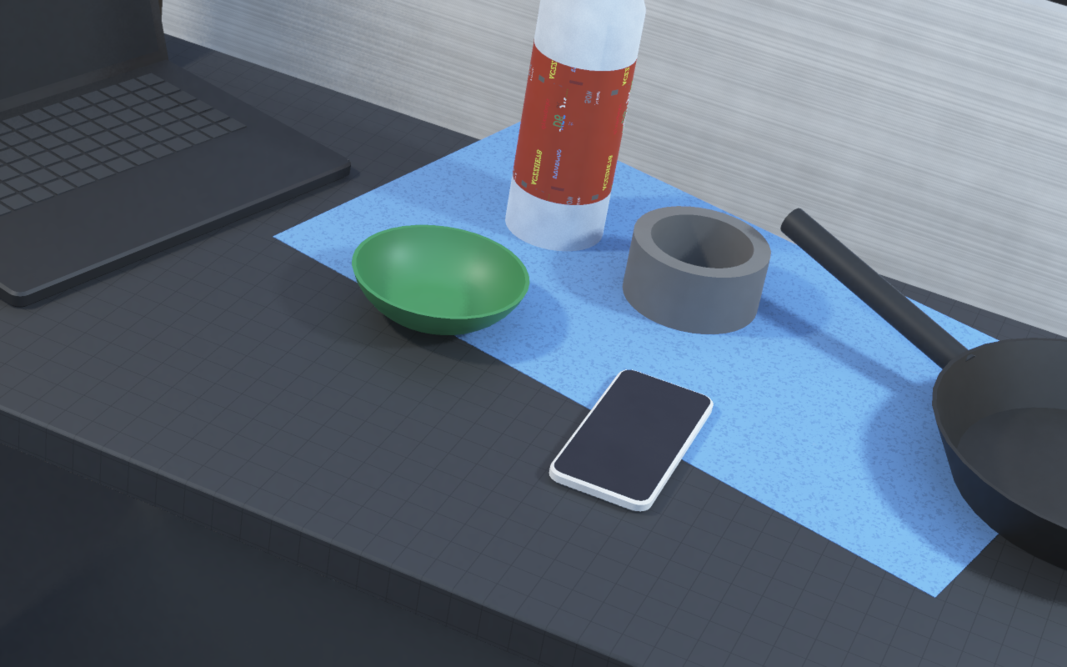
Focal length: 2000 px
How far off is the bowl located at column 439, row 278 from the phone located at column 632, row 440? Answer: 22 centimetres
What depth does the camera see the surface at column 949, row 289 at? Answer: 192 centimetres
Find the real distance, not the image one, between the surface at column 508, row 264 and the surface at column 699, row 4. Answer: 57 centimetres
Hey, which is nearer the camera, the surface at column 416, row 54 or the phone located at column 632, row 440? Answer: The phone located at column 632, row 440
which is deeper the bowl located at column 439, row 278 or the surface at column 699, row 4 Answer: The surface at column 699, row 4
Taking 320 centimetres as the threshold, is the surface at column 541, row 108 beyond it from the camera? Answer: No
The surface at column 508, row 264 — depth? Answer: 142 centimetres
